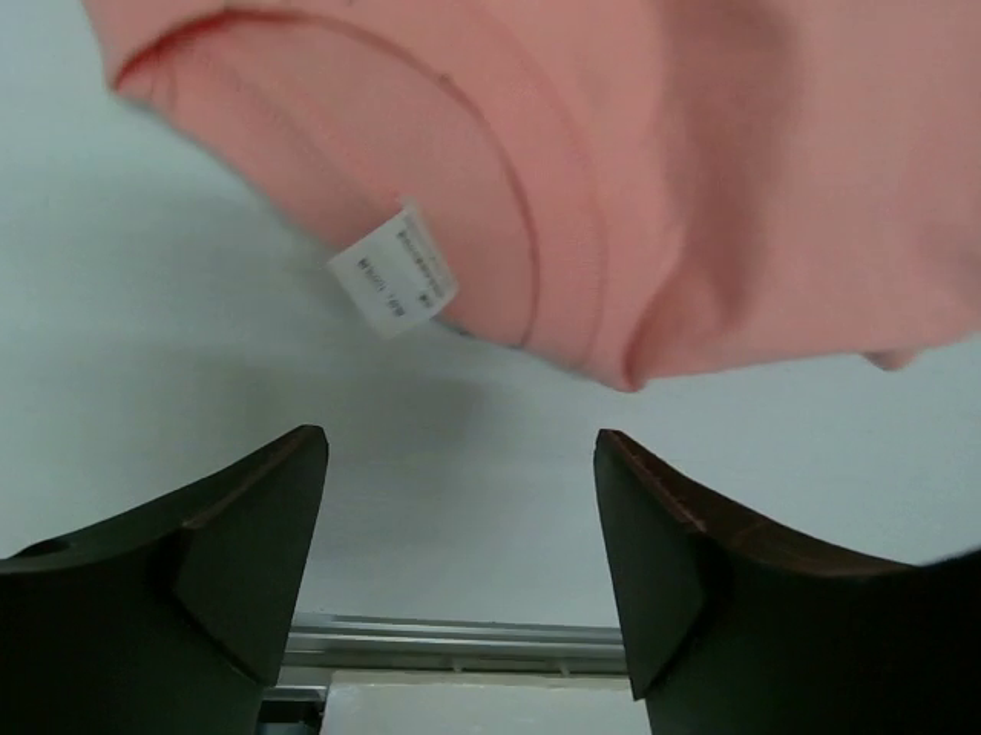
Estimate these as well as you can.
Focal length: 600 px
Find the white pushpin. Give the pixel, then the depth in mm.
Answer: The camera can't see the white pushpin from here.
